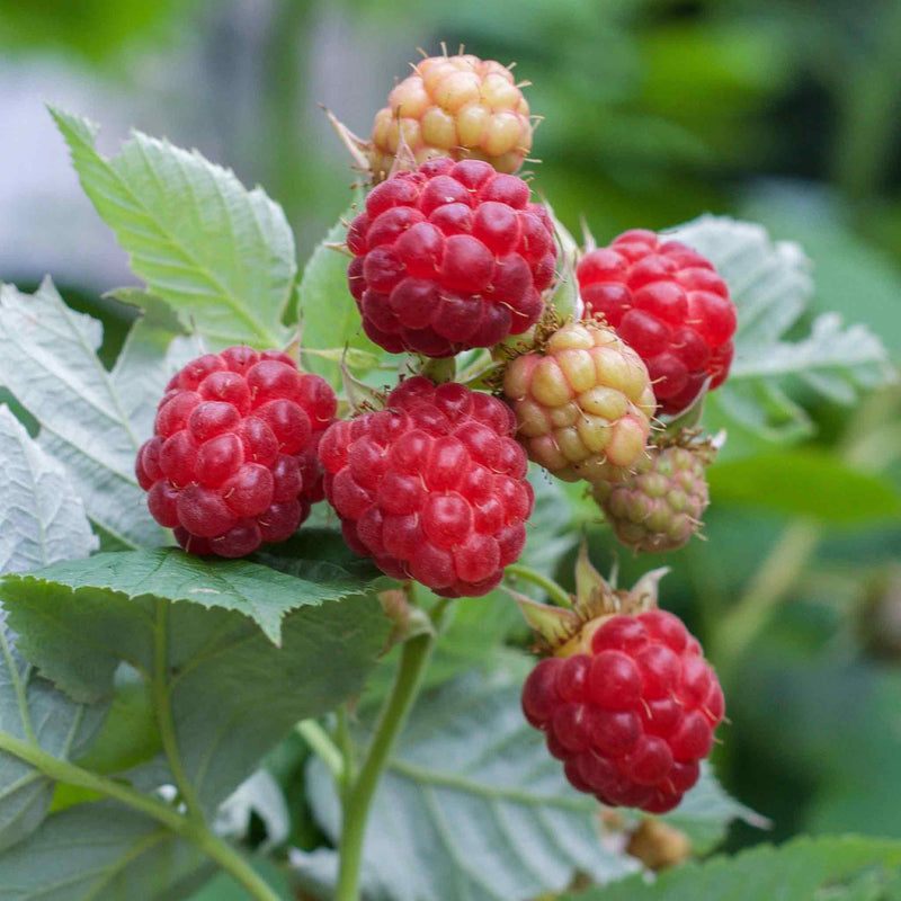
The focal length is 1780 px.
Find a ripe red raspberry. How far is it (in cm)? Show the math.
Location: (431, 487)
Endpoints: (368, 415), (501, 574)
Apparent size = √((501 − 368)² + (574 − 415)²) = 207 px
Physical size ≈ 1.8 cm
Distance = focal length × physical size / apparent size = 1780 × 1.8 / 207 = 15.5 cm
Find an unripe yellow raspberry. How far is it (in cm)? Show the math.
Location: (454, 115)
Endpoints: (374, 124), (527, 108)
Apparent size = √((527 − 374)² + (124 − 108)²) = 154 px
Physical size ≈ 1.5 cm
Distance = focal length × physical size / apparent size = 1780 × 1.5 / 154 = 17.3 cm
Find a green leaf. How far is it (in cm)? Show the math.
Location: (192, 232)
Endpoints: (52, 108), (286, 331)
Apparent size = √((286 − 52)² + (331 − 108)²) = 323 px
Physical size ≈ 3.5 cm
Distance = focal length × physical size / apparent size = 1780 × 3.5 / 323 = 19.3 cm
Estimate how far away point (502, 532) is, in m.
0.158
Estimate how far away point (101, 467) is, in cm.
18.5
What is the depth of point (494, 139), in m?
0.169
